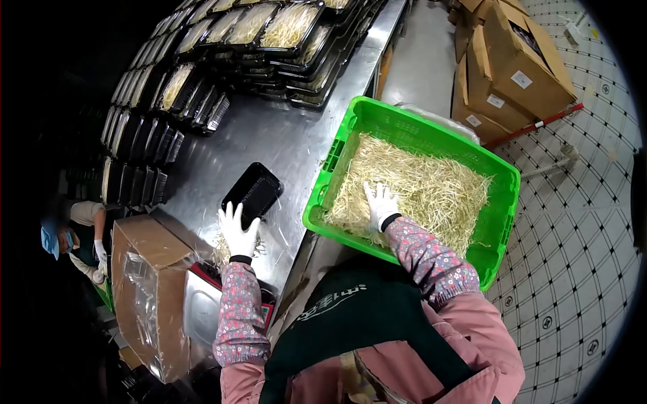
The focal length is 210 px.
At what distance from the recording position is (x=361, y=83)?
24.57 inches

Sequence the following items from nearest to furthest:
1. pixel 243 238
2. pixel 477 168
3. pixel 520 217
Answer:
pixel 243 238
pixel 477 168
pixel 520 217

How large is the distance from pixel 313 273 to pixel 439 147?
116.4cm

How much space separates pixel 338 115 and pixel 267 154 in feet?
0.85

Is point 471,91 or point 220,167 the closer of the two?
point 220,167

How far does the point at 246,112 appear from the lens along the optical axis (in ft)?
2.21

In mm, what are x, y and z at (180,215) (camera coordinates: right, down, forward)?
(-599, 63, 661)

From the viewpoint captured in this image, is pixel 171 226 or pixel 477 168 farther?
pixel 171 226

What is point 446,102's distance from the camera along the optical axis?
1.35 metres

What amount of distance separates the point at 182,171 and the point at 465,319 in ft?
3.19

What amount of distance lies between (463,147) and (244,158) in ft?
2.33

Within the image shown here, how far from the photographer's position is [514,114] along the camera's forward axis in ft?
2.68

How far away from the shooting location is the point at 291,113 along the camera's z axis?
0.64 m

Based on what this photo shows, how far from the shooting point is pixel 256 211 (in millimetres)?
612

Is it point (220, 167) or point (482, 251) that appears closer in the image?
point (482, 251)

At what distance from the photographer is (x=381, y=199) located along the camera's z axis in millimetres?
596

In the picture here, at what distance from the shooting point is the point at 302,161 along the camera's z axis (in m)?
0.62

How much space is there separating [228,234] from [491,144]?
5.784ft

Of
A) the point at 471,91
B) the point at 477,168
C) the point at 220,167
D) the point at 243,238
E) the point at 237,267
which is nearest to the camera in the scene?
the point at 237,267

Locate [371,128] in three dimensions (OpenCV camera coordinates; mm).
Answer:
(137, -247, 675)

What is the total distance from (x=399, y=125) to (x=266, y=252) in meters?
0.56

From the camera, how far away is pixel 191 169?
2.252ft

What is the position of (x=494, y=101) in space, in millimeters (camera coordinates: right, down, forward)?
(960, -580, 837)
